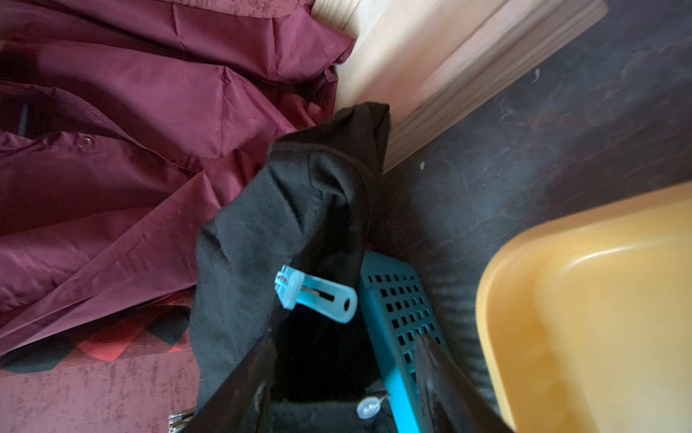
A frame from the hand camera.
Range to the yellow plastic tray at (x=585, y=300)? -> 5.7 in.
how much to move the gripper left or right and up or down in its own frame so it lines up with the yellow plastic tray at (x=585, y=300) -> Right by 5.7 in, down by 0.8 in.
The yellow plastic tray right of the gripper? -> Yes.
